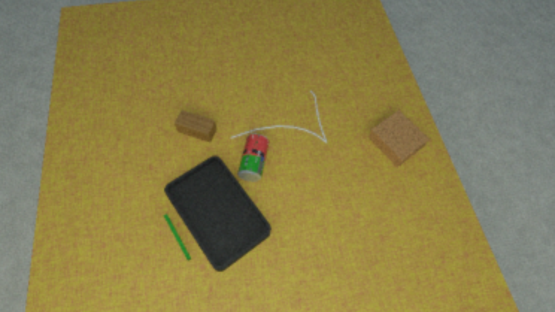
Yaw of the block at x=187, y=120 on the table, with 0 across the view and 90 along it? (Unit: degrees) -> 19
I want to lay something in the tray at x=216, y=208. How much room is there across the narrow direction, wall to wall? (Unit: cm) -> 15.5
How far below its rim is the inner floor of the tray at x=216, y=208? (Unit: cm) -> 2.0
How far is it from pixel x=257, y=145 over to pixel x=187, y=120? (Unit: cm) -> 22.0
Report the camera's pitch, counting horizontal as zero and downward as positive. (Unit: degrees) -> 64
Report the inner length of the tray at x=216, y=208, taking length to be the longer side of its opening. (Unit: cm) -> 25.4
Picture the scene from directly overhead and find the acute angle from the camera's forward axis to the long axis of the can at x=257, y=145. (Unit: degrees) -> 7
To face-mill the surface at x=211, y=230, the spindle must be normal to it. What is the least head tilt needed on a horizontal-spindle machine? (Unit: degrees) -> 90
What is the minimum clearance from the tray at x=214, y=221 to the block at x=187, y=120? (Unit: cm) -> 5.8
